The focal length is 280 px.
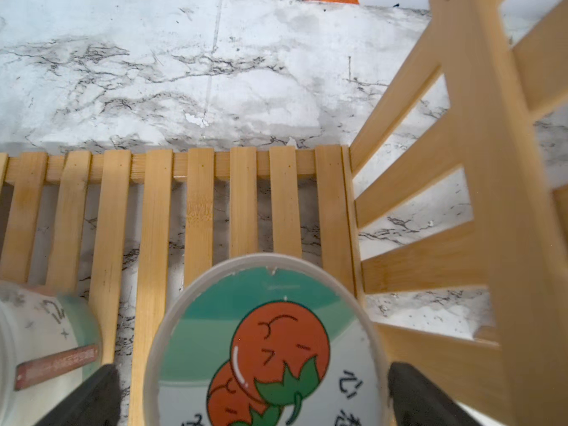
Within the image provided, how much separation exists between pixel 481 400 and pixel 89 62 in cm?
33.0

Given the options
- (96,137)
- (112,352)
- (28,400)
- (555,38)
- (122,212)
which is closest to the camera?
(555,38)

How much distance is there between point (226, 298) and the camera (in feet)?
0.322

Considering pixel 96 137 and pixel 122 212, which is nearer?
pixel 122 212

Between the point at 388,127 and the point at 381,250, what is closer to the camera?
the point at 388,127

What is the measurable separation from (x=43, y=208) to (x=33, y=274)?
4.6cm

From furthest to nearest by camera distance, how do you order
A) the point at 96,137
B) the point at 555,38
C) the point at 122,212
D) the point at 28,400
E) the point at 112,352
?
the point at 96,137, the point at 122,212, the point at 112,352, the point at 28,400, the point at 555,38

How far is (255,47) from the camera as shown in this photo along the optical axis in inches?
10.25

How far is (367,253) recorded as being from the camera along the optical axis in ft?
0.729

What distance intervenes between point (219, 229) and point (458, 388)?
15.5cm

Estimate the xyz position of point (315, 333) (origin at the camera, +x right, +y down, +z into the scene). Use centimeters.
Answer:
(1.0, 3.9, 9.9)

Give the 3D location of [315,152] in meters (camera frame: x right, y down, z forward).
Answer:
(0.022, -0.042, 0.219)

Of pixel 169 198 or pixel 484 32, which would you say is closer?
pixel 484 32

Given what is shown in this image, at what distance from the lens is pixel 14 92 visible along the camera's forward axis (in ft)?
0.717

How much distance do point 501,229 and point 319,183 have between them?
0.432ft

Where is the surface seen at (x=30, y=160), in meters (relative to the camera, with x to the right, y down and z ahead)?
(-0.188, -0.037, 0.188)

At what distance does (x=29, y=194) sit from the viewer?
18.2 centimetres

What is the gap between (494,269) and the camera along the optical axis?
0.295 ft

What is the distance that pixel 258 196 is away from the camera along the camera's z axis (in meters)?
0.220

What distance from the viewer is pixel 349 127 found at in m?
0.250

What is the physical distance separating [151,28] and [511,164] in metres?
0.288

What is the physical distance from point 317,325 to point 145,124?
0.209 metres

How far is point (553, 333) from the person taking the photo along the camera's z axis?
2.91 inches
